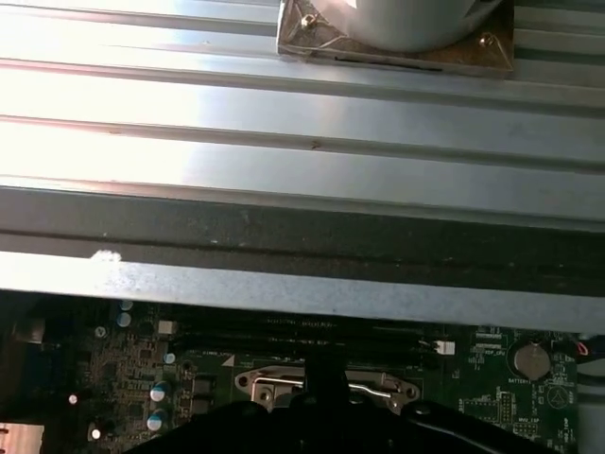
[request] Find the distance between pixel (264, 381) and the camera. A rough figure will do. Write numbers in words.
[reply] twenty centimetres
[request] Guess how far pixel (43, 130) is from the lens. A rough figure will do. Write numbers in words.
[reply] twenty-five centimetres
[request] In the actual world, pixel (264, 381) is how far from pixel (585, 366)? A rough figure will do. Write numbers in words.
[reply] twenty centimetres
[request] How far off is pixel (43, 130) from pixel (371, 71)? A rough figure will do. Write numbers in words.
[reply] twenty-two centimetres
